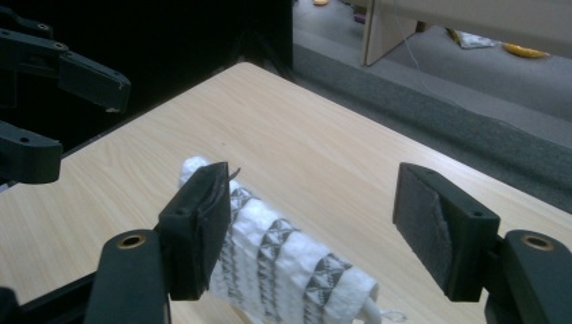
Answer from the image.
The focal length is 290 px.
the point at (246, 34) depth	4.9 feet.
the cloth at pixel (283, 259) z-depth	0.5 feet.
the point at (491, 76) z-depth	5.3 feet.
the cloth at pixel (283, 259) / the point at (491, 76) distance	6.3 feet.
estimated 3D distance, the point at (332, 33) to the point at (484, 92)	3.5 feet.
